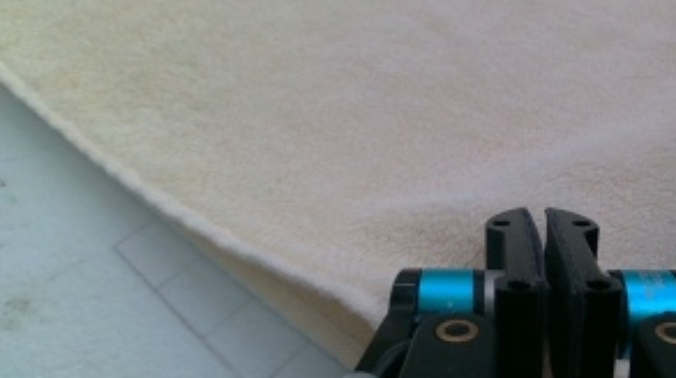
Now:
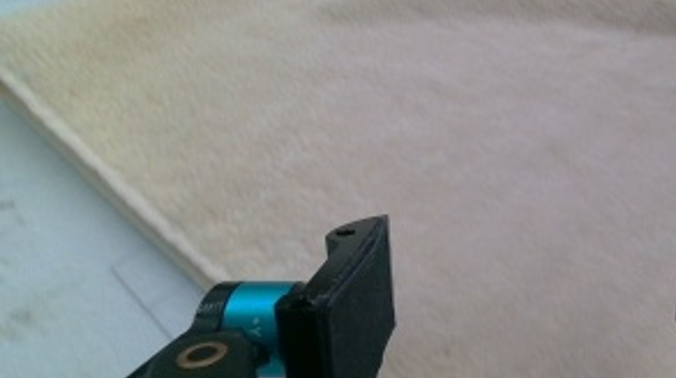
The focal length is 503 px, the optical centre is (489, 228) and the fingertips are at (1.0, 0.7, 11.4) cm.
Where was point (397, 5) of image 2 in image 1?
out of view
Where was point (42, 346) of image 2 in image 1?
[43, 337]
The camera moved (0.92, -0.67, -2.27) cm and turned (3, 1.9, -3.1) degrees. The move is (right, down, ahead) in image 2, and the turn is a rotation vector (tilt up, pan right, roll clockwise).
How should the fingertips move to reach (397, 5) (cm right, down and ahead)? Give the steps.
Match in image 1: out of view, so can't triangulate
Depth by eye: about 29.6 cm
Right of the camera = (x - centre x) * depth / focal length = (397 - 489) * 29.6 / 503 = -5.4 cm
Down from the camera = (y - centre y) * depth / focal length = (5 - 228) * 29.6 / 503 = -13.1 cm
Offset = (right, down, depth) - fingertips = (-5.4, -13.1, 29.6) - (1.0, 0.7, 11.4) = (-6.4, -13.8, 18.2) cm
Between the fingers? no
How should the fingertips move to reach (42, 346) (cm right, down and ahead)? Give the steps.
Match in image 1: (43, 337)
Lens distortion: small
Without the rotation = (43, 337) rotated by (-3, -1.9, 3.1) degrees = (0, 343)
Parallax in x = 0 - 42 = -42 px
Pixels from centre = 0 - 489 = -489 px
Depth = (focal length * move right - pixels from centre * move ahead) / parallax = (503 * 0.92 - (-489) * (-2.27)) / (-42) = (462.76 - 1110.03) / (-42) = -647.27 / (-42) = 15.4 cm
Right of the camera = (x - centre x) * depth / focal length = (42 - 489) * 15.4 / 503 = -13.7 cm
Down from the camera = (y - centre y) * depth / focal length = (346 - 228) * 15.4 / 503 = 3.6 cm
Offset = (right, down, depth) - fingertips = (-13.7, 3.6, 15.4) - (1.0, 0.7, 11.4) = (-14.7, 2.9, 4.0) cm
Between the fingers? no
